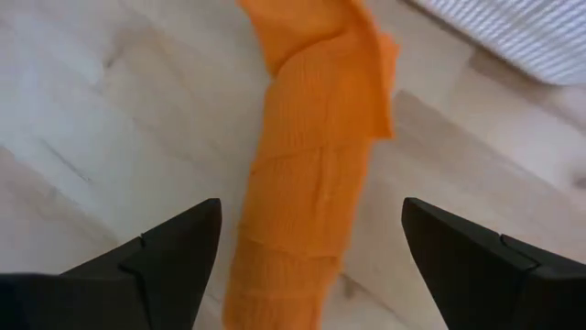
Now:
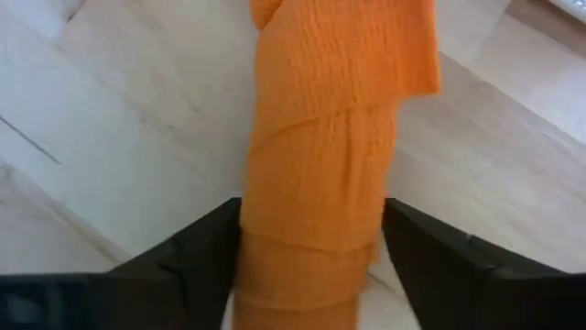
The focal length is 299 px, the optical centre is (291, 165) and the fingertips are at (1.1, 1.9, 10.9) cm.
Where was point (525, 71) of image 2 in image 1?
[486, 114]
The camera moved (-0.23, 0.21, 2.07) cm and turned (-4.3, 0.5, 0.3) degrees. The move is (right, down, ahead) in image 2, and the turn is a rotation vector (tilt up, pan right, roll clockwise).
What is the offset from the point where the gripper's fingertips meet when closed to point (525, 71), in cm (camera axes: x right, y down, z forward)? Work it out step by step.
In image 1: (486, 114)
Lens distortion: small
With the camera's turn undone = (486, 114) rotated by (4.3, -0.5, -0.3) degrees = (485, 90)
Parallax in x = 485 - 525 = -40 px
Pixels from centre = 485 - 291 = 194 px
Depth = (focal length · move right - pixels from centre · move ahead) / parallax = (299 · (-0.23) - 194 · 2.07) / (-40) = (-68.77 - 401.58) / (-40) = -470.35 / (-40) = 11.8 cm
Right of the camera ≈ 9.4 cm
Down from the camera ≈ -3.7 cm
From the fingertips = (right, down, depth) - fingertips = (9.4, -3.7, 11.8) - (1.1, 1.9, 10.9) = (8.3, -5.6, 0.9) cm
If I closed now, would that point be between the fingertips? no
